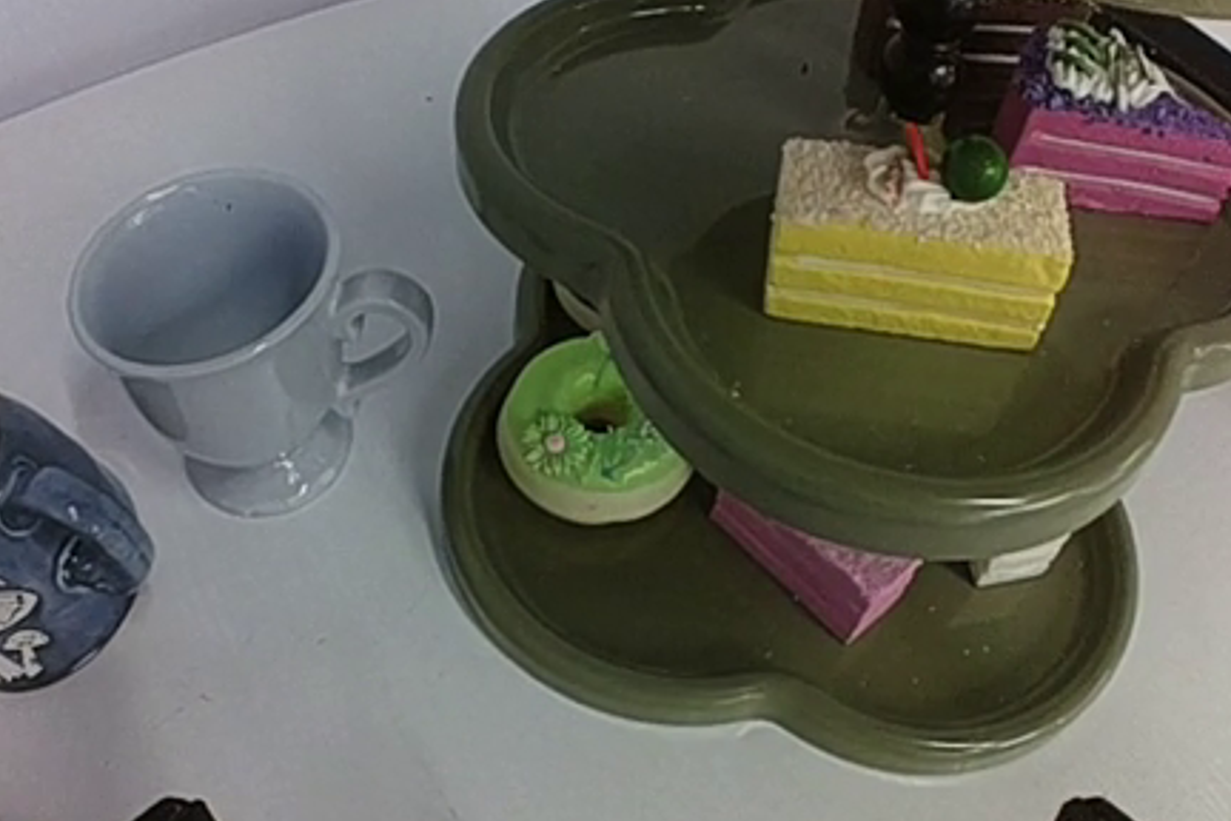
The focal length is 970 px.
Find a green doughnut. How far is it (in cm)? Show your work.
Pixel: (574, 440)
Edge pixels: (527, 365), (630, 519)
Apparent size = √((630 - 527)² + (519 - 365)²) = 185 px
True size ≈ 6.3 cm
Depth = focal length × true size / apparent size = 970 × 6.3 / 185 = 33.0 cm
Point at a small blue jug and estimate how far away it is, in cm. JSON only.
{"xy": [12, 543], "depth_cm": 24.2}
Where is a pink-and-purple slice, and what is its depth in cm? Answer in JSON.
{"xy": [1164, 158], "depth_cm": 23.4}
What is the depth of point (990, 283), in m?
0.200
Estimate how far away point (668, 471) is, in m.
0.315
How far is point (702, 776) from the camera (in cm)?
27.7
